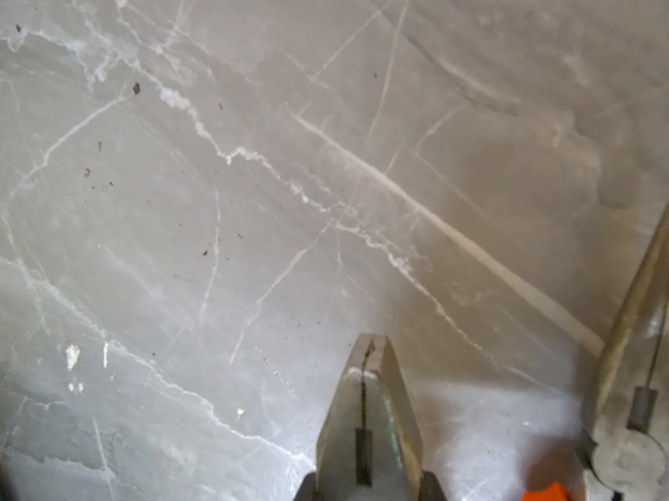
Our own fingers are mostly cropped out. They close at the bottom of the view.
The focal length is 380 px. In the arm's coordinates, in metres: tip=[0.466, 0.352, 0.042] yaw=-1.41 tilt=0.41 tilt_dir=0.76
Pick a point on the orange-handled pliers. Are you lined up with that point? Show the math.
Orange-handled pliers: at (632, 408)
Spot straight below the gripper: (364, 494)
Gap right in the picture ≈ 0.065 m
Gap up in the picture ≈ 0.020 m
Picture right, in the arm's axes = (cos(yaw), sin(yaw)) = (cos(-1.41), sin(-1.41)) = (0.160, -0.987)
Picture up, in the arm's axes = (-sin(yaw), cos(yaw)) = (0.987, 0.160)
Move = gap right · picture right + gap up · picture up = 0.065 · (0.160, -0.987) + 0.020 · (0.987, 0.160) = (0.030, -0.061) m
Target = tip + move = (0.466, 0.352) + (0.030, -0.061) = (0.496, 0.291) m
Length of the move = √(0.030² + (-0.061)²) = 0.068 m
Lined up (within 0.02 m)? 0.068 ≥ 0.02, so no
